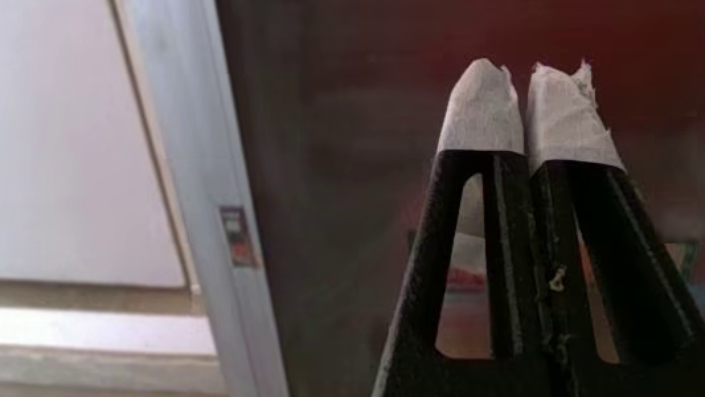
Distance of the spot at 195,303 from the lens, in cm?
about 133.0 centimeters
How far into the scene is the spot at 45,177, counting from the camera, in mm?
about 1188 millimeters
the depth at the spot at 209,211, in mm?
about 845 millimeters
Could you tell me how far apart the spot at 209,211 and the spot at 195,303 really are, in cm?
about 51.5 centimeters
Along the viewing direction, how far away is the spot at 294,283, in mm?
about 922 millimeters
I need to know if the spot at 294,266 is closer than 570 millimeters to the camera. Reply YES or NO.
NO
